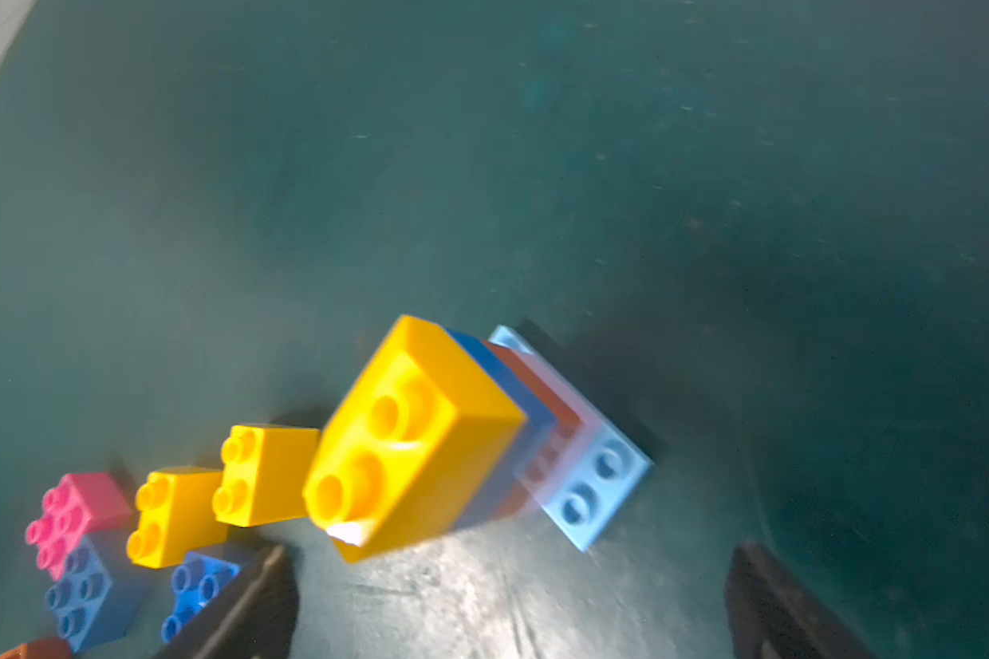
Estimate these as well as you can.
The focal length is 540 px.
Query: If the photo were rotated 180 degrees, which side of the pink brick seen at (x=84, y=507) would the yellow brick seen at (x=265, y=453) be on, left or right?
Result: left
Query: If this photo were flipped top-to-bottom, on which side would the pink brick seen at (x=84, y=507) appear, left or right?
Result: left
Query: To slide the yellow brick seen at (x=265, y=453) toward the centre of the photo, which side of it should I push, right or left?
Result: left
